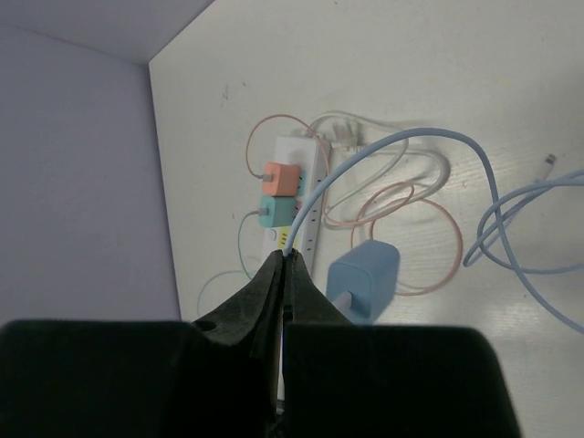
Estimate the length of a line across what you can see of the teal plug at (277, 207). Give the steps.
Real size: about 3.9 cm
Opposite edges: (276, 226), (278, 197)
Size in the image = sqrt((278 - 276)^2 + (226 - 197)^2) = 29 px
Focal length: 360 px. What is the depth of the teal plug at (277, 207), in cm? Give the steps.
Depth = focal length * real size / size in the image = 360 * 3.9 / 29 = 48.4 cm
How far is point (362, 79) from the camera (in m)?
0.45
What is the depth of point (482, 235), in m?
0.37
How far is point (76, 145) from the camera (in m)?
0.68
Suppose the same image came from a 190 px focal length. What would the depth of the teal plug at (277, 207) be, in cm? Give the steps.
Depth = focal length * real size / size in the image = 190 * 3.9 / 29 = 25.6 cm
